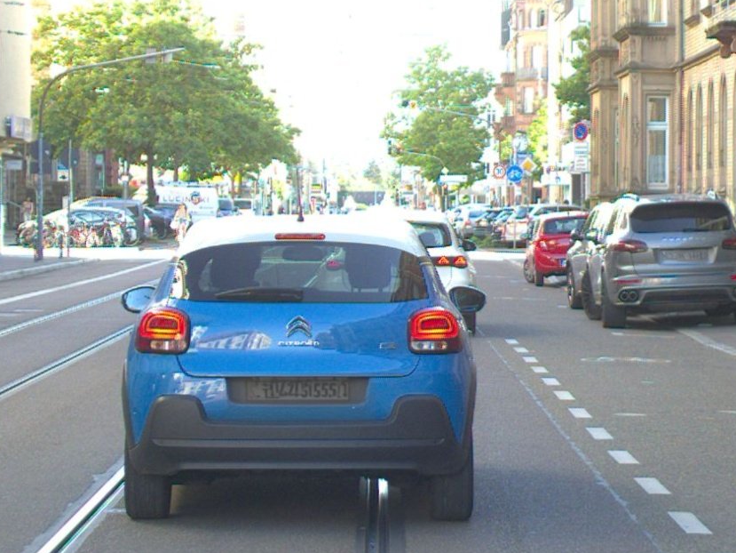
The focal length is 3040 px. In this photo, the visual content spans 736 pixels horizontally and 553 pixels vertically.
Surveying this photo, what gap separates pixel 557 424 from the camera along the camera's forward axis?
69.5ft

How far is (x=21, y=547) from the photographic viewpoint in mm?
13519

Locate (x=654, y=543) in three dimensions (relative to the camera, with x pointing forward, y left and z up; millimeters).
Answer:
(13988, -1320, -1221)

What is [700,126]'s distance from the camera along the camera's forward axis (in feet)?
225

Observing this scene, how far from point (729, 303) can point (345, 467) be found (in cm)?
2500

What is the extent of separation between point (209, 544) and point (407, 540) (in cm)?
94

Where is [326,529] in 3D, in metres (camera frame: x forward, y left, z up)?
(14.44, 0.20, -1.19)

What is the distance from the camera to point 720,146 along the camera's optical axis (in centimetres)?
6666

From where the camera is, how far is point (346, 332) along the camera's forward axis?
13932 millimetres

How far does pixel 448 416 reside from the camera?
1393cm

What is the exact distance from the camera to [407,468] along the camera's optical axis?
45.6 feet

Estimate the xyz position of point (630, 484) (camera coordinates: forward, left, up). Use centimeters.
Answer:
(1693, -146, -115)

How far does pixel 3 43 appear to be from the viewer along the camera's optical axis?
258ft

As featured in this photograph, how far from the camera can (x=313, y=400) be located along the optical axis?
1384 cm

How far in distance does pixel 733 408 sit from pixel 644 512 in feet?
26.1

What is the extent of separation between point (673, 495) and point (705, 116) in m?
52.1
